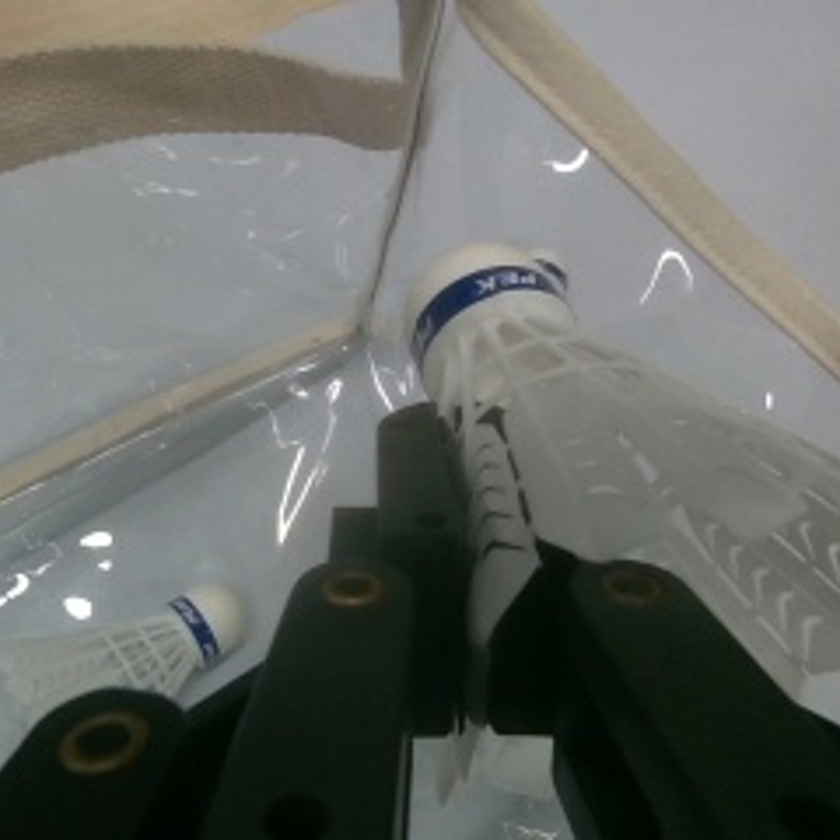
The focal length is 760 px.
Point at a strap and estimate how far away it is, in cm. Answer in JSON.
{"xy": [712, 239], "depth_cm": 15.9}
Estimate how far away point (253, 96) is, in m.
0.168
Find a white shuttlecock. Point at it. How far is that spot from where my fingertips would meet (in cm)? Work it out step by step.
Where the fingertips would meet: at (440, 470), depth ≈ 11.4 cm
White shuttlecock: at (145, 656), depth ≈ 26.3 cm
Forward = object depth − fingertip depth = 26.3 − 11.4 = 14.9 cm
Right of the fingertips ≈ -8.9 cm
Down from the fingertips ≈ 7.4 cm
Total distance = √(forward² + right² + down²) = √(14.9² + (-8.9)² + 7.4²) = 18.9 cm
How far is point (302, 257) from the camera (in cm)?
33.3
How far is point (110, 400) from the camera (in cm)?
30.3
